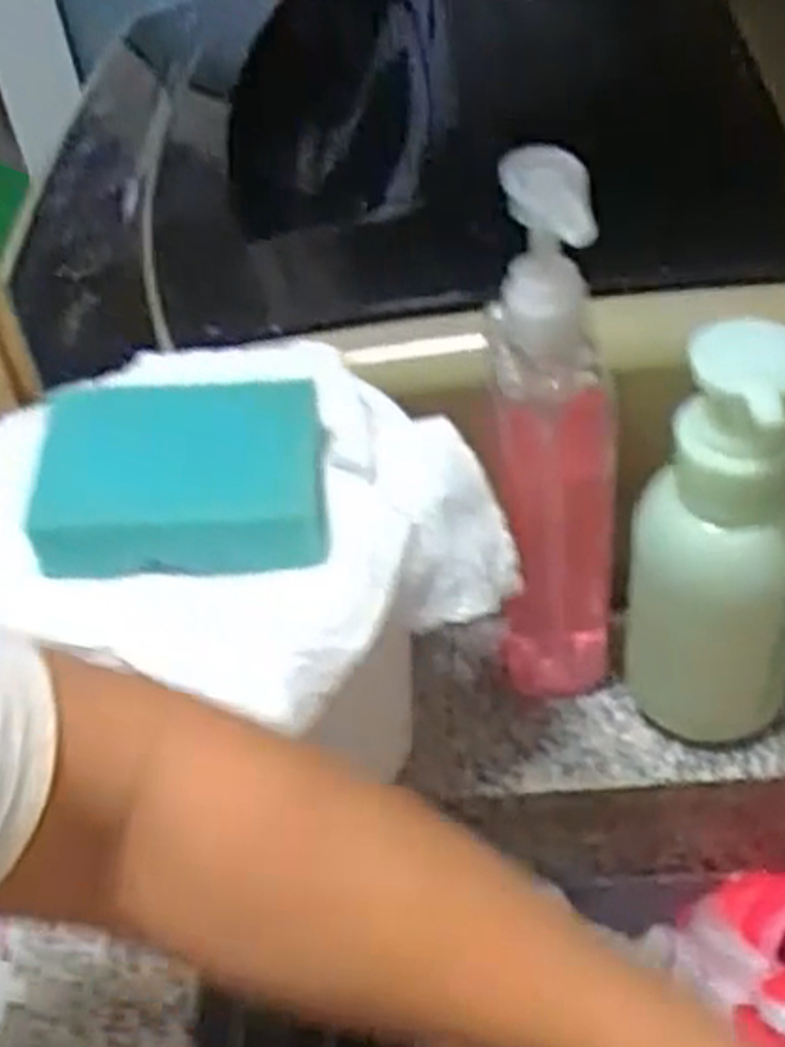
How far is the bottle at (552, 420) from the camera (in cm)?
49.5
